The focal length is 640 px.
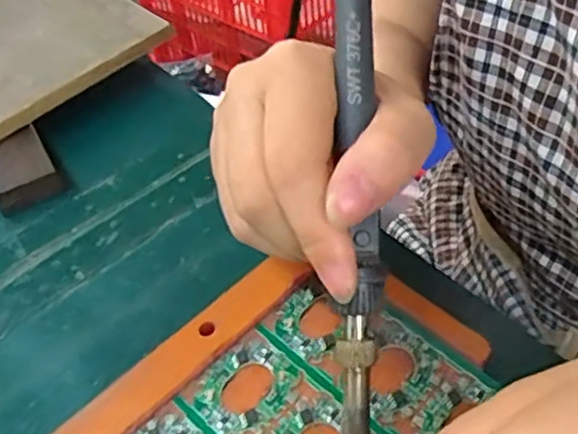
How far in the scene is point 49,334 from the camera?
0.273m

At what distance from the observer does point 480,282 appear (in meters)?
0.348

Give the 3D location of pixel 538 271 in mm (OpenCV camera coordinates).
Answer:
(128, 28, 317)

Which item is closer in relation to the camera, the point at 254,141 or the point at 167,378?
the point at 254,141

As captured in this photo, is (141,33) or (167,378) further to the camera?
(141,33)

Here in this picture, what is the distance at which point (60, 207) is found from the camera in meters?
0.319

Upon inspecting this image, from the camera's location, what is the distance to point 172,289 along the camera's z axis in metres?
0.283

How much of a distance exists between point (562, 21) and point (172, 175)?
20.2 centimetres

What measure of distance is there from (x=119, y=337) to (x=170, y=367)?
0.124 ft

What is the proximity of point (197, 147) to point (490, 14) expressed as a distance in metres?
0.175

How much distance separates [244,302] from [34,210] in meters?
0.126

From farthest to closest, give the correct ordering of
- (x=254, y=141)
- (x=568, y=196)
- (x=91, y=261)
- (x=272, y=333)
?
(x=91, y=261) → (x=272, y=333) → (x=568, y=196) → (x=254, y=141)

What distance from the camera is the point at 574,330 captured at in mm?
305

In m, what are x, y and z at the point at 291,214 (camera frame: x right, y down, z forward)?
(0.001, -0.001, 0.192)

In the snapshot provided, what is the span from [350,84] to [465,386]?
11.5 cm

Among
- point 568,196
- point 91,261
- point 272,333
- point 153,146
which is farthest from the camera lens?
point 153,146

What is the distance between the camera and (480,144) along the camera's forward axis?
25.9 centimetres

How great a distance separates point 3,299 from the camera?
0.287 metres

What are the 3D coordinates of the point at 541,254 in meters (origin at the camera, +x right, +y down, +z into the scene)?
(0.115, 0.017, 0.283)

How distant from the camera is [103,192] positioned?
0.326 meters

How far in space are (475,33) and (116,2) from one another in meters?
0.243

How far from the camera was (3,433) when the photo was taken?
0.809ft

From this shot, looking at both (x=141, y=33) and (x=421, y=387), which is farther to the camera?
(x=141, y=33)
